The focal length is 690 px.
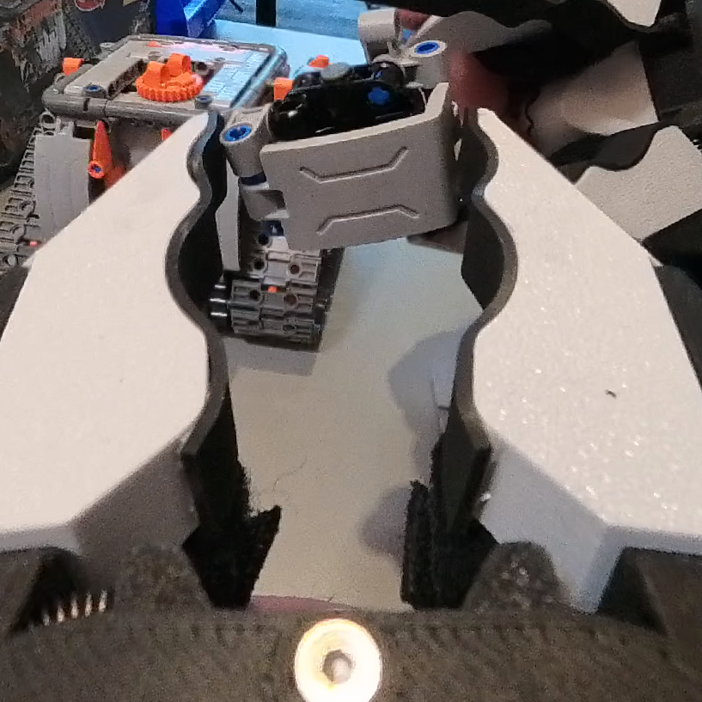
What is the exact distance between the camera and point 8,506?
2.69 inches

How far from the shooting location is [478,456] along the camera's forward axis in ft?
0.24

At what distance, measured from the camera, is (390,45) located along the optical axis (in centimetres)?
12.4

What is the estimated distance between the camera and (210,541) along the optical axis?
24.8 cm

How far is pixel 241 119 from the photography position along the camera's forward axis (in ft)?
0.41

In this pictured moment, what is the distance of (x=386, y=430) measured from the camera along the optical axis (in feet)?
1.00

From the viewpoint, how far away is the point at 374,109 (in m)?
0.12
